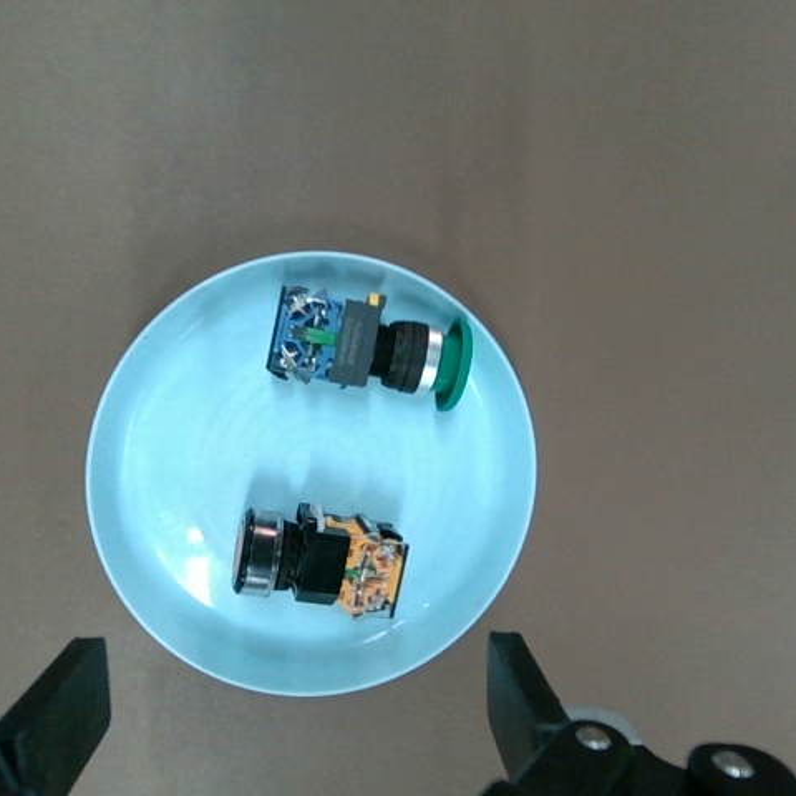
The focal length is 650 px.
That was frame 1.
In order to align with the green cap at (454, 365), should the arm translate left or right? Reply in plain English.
Horizontally, the green cap at (454, 365) is offset from the gripper to the right.

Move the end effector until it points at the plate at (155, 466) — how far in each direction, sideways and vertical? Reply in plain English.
Relative to where the gripper currently aims, the plate at (155, 466) lies 68 mm to the left and 27 mm up.

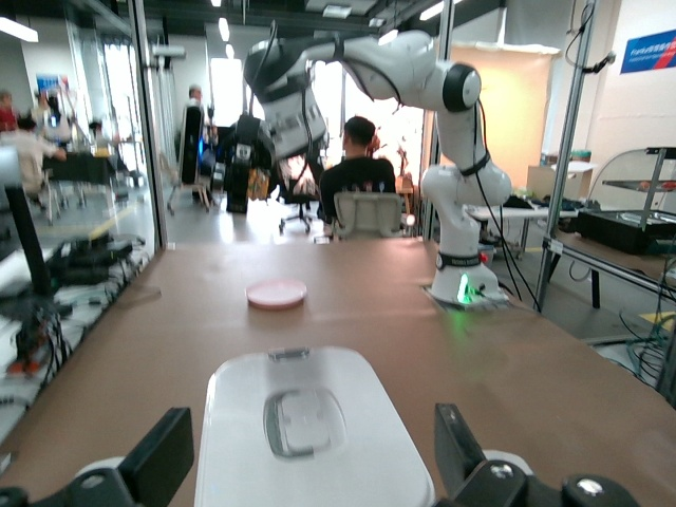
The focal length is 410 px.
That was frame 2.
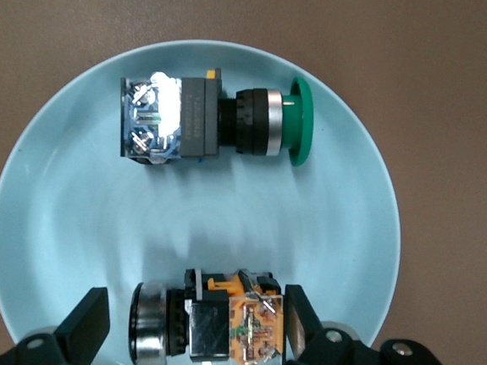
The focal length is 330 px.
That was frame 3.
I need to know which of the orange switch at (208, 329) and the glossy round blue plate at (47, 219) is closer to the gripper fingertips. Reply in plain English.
Given the orange switch at (208, 329) and the glossy round blue plate at (47, 219), the closer one to the gripper is the orange switch.

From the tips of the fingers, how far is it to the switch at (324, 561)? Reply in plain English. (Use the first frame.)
Distance from the fingertips to the switch at (324, 561): 87 mm.

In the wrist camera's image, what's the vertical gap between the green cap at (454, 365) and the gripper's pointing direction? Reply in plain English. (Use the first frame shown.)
Looking through the wrist camera, the vertical separation between the gripper's forward line and the green cap at (454, 365) is 70 mm up.

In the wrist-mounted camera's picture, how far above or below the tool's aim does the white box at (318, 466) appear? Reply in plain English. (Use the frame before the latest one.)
In the end effector frame, the vertical misalignment between the approach axis and the white box at (318, 466) is 189 mm down.

